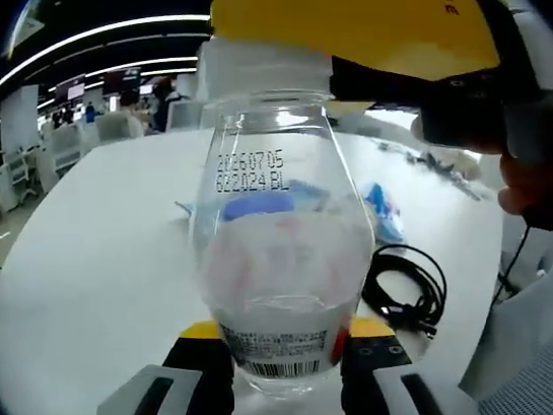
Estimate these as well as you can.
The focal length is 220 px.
Question: From the camera, how far is the surface at (x=388, y=156)? No need to be exact.
Answer: 904 mm or so.

Question: Depth reading at the surface at (x=350, y=135)? No need to be exact.
Answer: 1340 mm or so.

Question: What's the z-distance of the surface at (x=398, y=196) from the camera? No need to be exact.
Answer: It's roughly 456 mm from the lens.

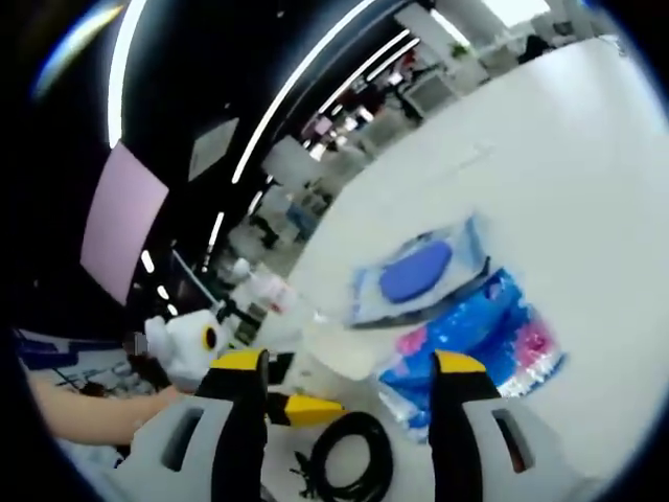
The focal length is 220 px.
Question: From the camera, how far is the surface at (x=350, y=159)? No need to be exact.
Answer: 2913 mm or so.

Question: Depth reading at the surface at (x=344, y=195)? No need to be exact.
Answer: 1014 mm or so.

Question: What's the z-distance of the surface at (x=351, y=92) from the camera? No need to be exact.
Answer: It's roughly 2608 mm from the lens.

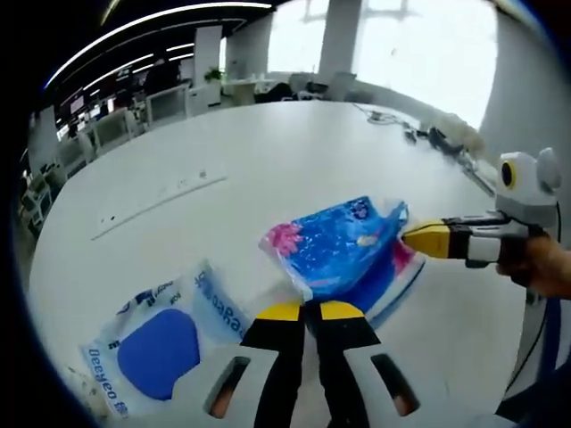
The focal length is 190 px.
Question: From the camera, how far is the surface at (x=410, y=324)? No need to be exact.
Answer: 152 mm or so.

Question: Depth reading at the surface at (x=402, y=248)? No need to be exact.
Answer: 167 mm or so.

Question: What's the z-distance of the surface at (x=227, y=240) from the camera? No need to be exact.
Answer: It's roughly 210 mm from the lens.

